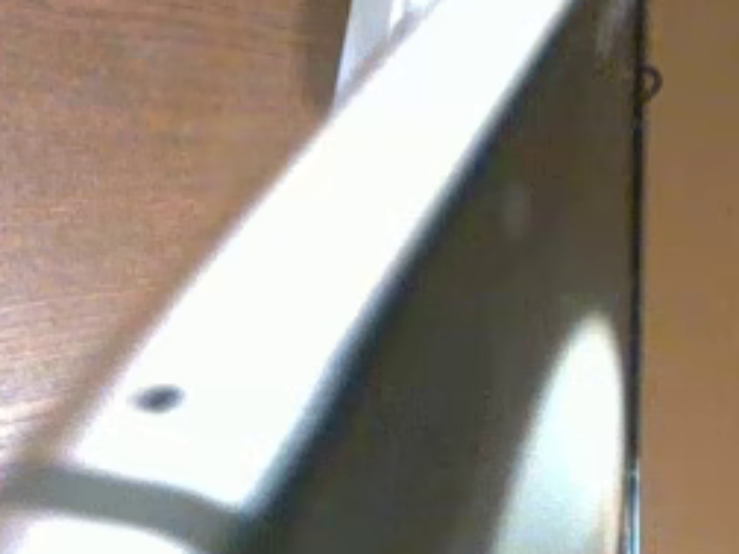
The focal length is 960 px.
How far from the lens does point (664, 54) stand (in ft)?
2.685

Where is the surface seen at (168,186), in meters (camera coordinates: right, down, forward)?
(-0.080, -0.037, 0.427)

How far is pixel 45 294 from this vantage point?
38.9cm

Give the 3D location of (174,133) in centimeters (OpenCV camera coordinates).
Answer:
(-7.6, -5.8, 42.0)

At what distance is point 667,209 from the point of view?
822 millimetres

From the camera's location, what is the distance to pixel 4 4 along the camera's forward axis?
0.343 m

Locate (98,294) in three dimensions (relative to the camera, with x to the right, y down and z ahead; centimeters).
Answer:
(-10.5, 0.8, 41.1)

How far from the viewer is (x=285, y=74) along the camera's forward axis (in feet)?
1.546

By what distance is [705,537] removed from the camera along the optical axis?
31.97 inches

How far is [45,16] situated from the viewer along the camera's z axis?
357mm

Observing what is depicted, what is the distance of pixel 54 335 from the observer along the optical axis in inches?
15.68

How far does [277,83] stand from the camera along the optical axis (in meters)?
0.467
